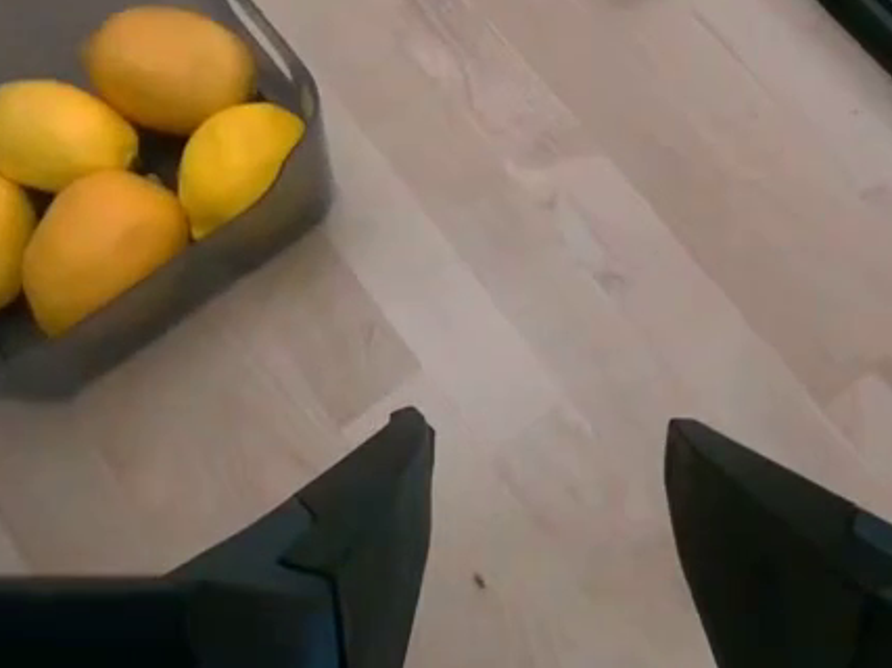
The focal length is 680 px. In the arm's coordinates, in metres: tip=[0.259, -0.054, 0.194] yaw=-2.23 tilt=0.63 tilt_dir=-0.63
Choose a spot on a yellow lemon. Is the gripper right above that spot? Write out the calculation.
Yellow lemon: pixel (57, 136)
Spot straight below the gripper: (529, 484)
Offset right in the image ≈ -0.203 m
Offset up in the image ≈ 0.143 m
Image right, in the arm's axes = (cos(yaw), sin(yaw)) = (cos(-2.23), sin(-2.23)) = (-0.612, -0.790)
Image up, in the arm's axes = (-sin(yaw), cos(yaw)) = (0.790, -0.612)
Move = offset right * image right + offset up * image up = -0.203 * (-0.612, -0.790) + 0.143 * (0.790, -0.612) = (0.237, 0.073) m
Goal = tip + move = (0.259, -0.054) + (0.237, 0.073) = (0.496, 0.019) m
Length of the move = sqrt(0.237^2 + 0.073^2) = 0.248 m
Lined up (within 0.02 m)? 0.248 >= 0.02, so no
